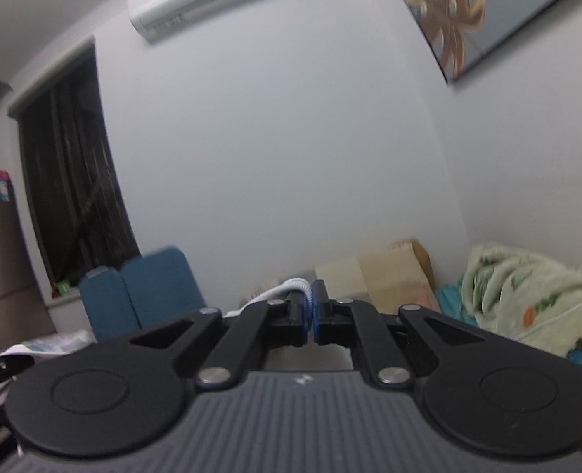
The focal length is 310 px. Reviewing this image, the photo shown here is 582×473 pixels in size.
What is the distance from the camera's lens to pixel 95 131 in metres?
1.531

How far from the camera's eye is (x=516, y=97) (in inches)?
25.70

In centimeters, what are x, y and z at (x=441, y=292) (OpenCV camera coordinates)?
(59.4, 23.3, 110.8)

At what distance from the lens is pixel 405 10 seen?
99.2cm

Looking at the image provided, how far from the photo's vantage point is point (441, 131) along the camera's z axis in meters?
1.233

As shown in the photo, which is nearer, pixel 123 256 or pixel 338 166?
pixel 338 166

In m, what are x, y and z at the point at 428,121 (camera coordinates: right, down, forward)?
(0.650, -0.539, 1.280)

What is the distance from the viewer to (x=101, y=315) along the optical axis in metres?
1.362

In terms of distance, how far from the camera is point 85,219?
5.196 feet

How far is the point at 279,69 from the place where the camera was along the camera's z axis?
1305 millimetres

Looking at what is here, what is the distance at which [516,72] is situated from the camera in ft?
1.975

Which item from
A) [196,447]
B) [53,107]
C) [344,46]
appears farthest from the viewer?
[53,107]

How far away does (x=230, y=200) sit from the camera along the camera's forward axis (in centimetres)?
139.1

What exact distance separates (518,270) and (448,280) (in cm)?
79.6

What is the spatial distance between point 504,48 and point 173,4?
142.7 cm

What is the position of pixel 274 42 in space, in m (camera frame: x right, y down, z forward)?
(-0.093, -0.947, 1.287)

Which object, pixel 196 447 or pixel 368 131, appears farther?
pixel 368 131

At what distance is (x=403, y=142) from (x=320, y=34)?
2.221ft

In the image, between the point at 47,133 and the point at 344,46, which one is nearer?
the point at 344,46

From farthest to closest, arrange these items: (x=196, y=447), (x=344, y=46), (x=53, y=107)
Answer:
(x=53, y=107) → (x=344, y=46) → (x=196, y=447)

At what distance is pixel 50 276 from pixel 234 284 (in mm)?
1434

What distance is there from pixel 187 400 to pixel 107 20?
83.09 inches

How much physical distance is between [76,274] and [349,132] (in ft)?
5.939
